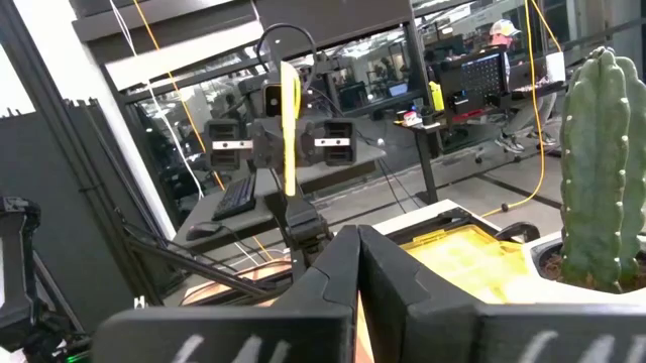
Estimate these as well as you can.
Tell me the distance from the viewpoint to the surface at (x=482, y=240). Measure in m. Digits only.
0.69
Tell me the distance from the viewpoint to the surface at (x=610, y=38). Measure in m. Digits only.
3.59
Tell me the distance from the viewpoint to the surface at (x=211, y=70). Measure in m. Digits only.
3.43
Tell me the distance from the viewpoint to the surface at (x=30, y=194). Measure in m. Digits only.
2.42
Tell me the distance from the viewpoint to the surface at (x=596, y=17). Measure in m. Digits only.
3.56
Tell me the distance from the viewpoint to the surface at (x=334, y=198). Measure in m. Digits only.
3.84
